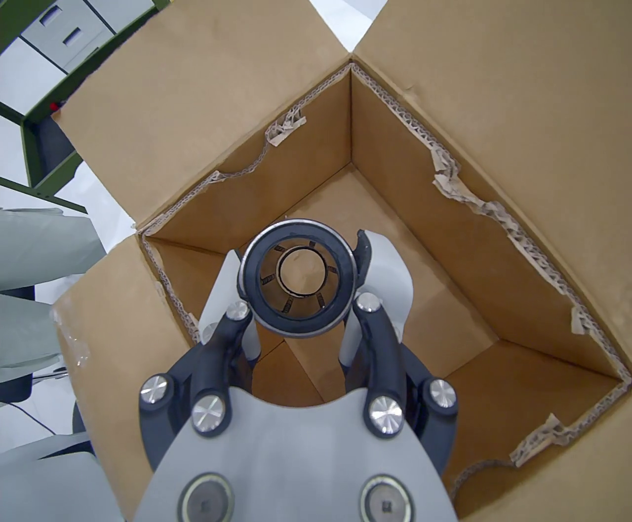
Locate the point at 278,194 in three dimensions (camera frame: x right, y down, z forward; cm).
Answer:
(-3.3, -6.6, 27.9)

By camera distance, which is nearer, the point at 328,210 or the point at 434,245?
the point at 434,245

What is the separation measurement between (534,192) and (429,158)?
68 mm

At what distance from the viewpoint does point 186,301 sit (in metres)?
0.192

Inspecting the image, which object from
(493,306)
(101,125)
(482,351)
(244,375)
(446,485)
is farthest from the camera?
(482,351)

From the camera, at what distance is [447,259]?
25.6 centimetres

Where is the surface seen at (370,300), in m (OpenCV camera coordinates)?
(0.022, 0.017, 0.081)

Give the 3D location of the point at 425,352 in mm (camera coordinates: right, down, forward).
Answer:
(144, 123, 275)

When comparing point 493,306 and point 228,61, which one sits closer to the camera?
point 228,61

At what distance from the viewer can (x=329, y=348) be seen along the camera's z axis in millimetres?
297

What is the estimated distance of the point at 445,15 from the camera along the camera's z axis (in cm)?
13.3

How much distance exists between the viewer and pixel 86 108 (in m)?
0.177

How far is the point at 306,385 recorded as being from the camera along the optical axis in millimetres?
278

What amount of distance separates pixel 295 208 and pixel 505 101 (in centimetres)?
24.5

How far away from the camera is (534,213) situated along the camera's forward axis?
130 mm

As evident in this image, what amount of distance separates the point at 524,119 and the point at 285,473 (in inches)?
7.64

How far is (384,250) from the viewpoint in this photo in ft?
0.321

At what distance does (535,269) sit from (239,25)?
0.274 m

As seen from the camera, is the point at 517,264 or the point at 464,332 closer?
the point at 517,264

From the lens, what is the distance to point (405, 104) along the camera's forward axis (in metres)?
0.162

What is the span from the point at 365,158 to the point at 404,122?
0.356 feet

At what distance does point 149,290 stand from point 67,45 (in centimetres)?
168.5

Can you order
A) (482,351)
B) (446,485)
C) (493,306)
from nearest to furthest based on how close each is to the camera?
(446,485), (493,306), (482,351)
